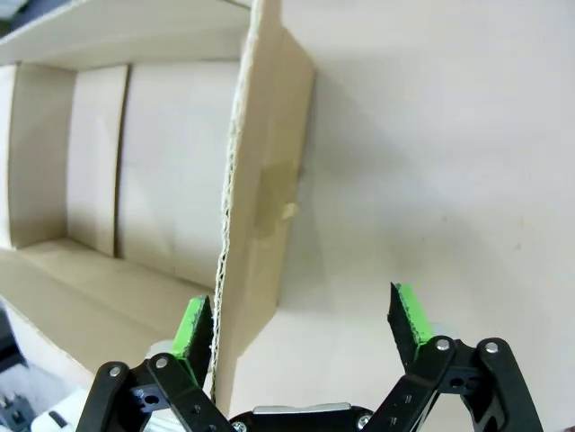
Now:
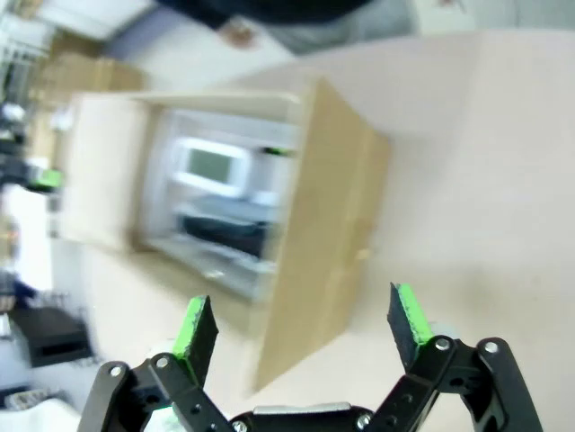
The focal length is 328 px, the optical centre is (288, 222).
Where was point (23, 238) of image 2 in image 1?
out of view
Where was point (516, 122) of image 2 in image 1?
[479, 28]
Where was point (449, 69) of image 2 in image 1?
out of view
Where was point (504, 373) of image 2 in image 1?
on the gripper
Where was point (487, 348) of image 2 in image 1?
on the gripper
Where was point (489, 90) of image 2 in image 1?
out of view
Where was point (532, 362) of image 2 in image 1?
[521, 321]
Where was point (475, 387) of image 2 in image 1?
on the gripper
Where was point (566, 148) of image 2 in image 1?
[544, 62]
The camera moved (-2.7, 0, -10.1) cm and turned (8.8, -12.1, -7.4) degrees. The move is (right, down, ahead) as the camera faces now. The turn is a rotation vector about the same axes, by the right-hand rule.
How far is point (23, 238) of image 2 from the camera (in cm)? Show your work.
In image 1: out of view, so can't triangulate
Depth by eye ≈ 130.9 cm
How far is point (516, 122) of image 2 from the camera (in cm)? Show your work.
In image 1: (479, 28)
Lens distortion: too large to triangulate
Depth by eye ≈ 30.5 cm
